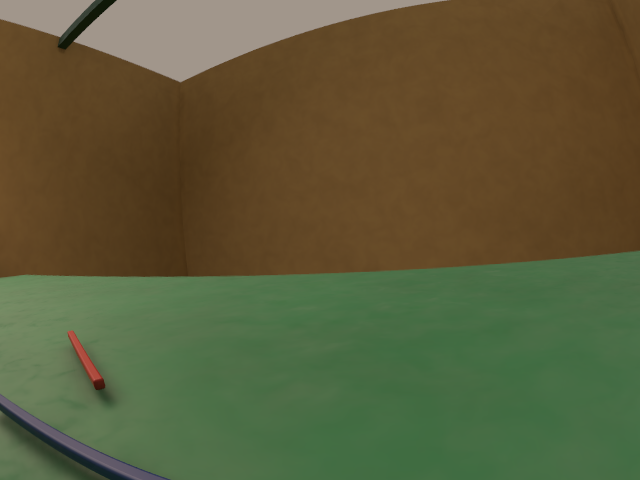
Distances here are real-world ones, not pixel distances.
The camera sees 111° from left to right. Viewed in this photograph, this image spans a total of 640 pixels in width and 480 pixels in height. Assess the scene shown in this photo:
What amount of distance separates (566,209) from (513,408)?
19.212 feet

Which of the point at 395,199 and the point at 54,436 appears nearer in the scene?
the point at 54,436

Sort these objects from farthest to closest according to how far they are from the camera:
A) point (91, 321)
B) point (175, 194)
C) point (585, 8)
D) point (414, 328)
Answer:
point (175, 194) > point (585, 8) > point (91, 321) > point (414, 328)

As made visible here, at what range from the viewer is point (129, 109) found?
233.85 inches

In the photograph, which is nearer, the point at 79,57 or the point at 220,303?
the point at 220,303

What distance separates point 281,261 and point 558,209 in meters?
5.199

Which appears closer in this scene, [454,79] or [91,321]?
[91,321]

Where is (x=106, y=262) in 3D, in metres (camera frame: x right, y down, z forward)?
(-4.106, 0.433, 5.405)

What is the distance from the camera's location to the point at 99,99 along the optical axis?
519.1cm

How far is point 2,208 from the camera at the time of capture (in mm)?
3451

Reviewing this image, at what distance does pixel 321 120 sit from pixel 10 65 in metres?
6.013

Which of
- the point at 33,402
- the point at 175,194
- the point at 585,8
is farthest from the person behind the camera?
the point at 175,194

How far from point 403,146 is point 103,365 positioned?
5.704 meters

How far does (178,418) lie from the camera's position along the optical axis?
0.153 metres

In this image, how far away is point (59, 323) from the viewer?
36.3 cm

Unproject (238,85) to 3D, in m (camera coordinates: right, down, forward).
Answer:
(-1.825, -3.460, 6.666)

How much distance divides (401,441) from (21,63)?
697.4 cm

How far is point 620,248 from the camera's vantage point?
3.974 meters

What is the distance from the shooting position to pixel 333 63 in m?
5.795

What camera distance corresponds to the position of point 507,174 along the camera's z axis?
4.756 metres

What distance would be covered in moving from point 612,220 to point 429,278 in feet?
19.414

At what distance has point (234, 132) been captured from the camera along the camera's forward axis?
22.138ft

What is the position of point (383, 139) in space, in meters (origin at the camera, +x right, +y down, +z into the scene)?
(1.118, -1.769, 5.539)
